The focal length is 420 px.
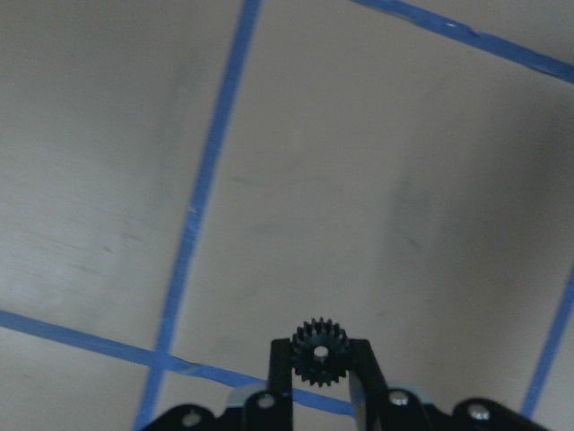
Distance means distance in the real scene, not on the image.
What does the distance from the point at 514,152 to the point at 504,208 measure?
0.113 feet

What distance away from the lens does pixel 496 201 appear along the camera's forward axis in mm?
253

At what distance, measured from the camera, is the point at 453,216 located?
25.3 cm

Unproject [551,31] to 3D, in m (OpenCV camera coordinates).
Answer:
(0.153, -0.107, 0.241)

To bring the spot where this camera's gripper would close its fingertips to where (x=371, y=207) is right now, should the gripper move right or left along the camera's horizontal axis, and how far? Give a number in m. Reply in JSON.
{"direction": "right", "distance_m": 0.038}

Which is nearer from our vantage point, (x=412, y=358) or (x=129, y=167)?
(x=129, y=167)

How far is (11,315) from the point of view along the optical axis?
0.247 meters

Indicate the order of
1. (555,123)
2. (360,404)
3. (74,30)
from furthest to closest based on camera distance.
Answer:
(555,123) > (74,30) > (360,404)

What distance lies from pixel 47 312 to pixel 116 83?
140mm

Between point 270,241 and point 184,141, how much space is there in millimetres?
77

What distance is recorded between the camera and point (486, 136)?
0.812ft

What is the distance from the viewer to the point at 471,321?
0.263 meters

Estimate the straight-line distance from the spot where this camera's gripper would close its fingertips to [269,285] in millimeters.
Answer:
97

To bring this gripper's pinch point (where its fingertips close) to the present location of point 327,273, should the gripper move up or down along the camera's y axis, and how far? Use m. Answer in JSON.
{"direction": "up", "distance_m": 0.022}

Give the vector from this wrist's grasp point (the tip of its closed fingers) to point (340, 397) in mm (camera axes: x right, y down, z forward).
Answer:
(21, 58, 105)

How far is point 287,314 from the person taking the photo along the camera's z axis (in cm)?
25.6

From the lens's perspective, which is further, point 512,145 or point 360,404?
point 512,145

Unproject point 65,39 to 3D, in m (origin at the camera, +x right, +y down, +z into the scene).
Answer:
(-0.123, -0.097, 0.228)

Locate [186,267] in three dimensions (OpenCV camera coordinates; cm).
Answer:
(-6.1, 3.1, 24.8)

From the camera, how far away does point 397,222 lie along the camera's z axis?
0.826 ft

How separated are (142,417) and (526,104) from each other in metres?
0.301

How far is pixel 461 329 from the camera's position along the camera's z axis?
10.35 inches

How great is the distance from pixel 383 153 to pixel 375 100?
0.031 metres

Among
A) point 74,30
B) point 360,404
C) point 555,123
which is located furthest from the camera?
point 555,123

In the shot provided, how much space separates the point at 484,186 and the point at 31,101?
266mm

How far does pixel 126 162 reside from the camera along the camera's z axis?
23.8 centimetres

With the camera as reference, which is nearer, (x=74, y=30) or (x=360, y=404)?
(x=360, y=404)
